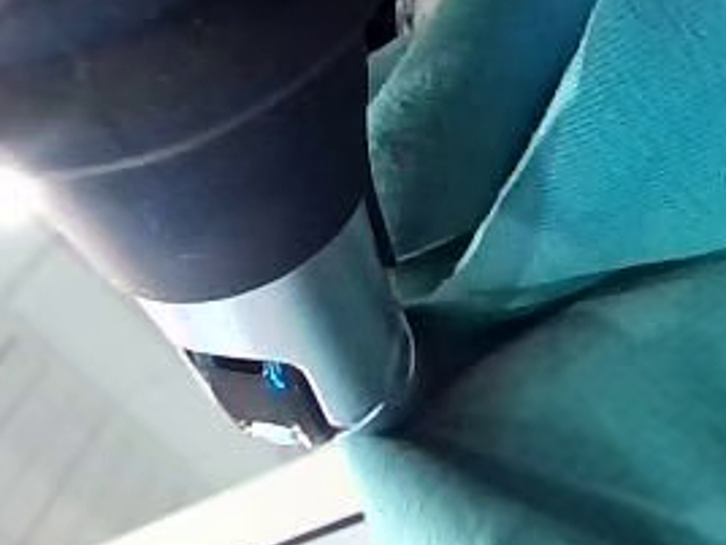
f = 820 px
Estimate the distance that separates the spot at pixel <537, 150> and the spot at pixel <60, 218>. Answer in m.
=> 0.045
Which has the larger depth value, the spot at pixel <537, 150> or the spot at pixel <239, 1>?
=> spot at pixel <537, 150>
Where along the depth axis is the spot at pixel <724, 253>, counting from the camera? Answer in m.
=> 0.083
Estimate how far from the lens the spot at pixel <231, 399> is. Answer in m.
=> 0.083
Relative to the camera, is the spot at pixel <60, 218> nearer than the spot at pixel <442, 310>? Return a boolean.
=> true
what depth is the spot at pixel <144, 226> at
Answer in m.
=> 0.066
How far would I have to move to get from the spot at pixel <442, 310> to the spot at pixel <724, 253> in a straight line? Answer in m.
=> 0.030
